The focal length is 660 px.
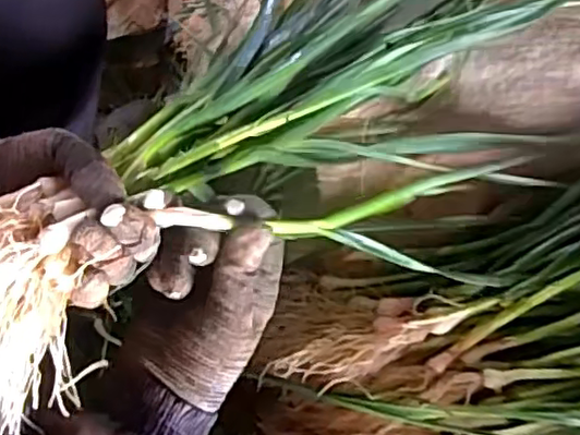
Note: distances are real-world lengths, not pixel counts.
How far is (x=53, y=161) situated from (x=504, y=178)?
34.3cm

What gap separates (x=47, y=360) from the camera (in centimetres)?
30.3

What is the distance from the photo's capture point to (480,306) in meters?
0.52

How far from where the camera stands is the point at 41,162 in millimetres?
337

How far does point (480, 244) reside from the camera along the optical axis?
56.6 cm

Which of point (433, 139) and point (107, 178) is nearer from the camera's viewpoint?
point (107, 178)

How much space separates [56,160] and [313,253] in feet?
0.90

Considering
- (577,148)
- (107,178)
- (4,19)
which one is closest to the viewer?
(107,178)

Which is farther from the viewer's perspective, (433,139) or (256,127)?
(433,139)

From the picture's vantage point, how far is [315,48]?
445 millimetres

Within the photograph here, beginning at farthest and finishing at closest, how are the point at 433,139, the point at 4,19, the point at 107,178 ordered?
1. the point at 433,139
2. the point at 4,19
3. the point at 107,178

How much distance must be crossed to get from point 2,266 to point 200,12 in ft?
1.77

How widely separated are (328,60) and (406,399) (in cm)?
23.4

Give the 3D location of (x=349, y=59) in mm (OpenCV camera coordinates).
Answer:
(39, -109, 462)

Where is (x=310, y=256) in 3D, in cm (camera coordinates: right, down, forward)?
(1.3, 3.0, 56.7)

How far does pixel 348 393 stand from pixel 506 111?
0.26 metres

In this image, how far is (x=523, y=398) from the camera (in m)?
0.52

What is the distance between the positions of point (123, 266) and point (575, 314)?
349 mm

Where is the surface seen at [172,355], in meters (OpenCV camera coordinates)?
(-0.064, 0.073, 0.363)

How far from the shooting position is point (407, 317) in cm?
51.2

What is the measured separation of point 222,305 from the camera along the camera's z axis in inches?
14.21

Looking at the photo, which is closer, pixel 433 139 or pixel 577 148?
pixel 433 139

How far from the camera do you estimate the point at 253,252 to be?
358 mm
